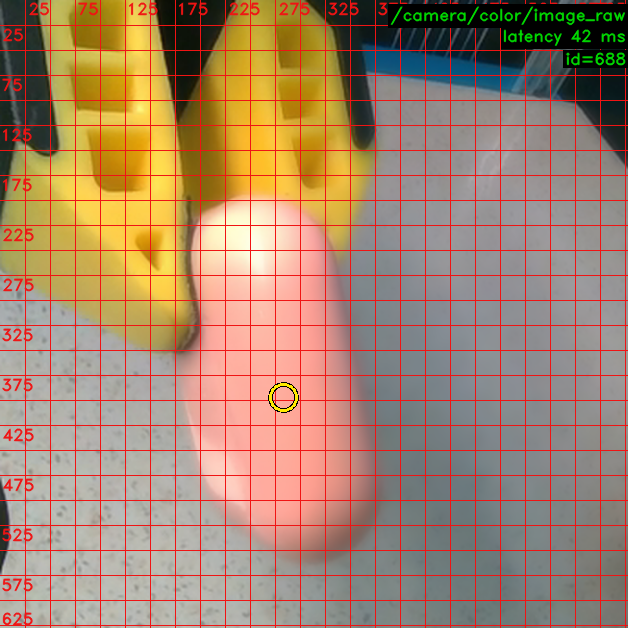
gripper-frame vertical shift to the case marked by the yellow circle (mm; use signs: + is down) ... -2
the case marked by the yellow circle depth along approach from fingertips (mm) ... 16
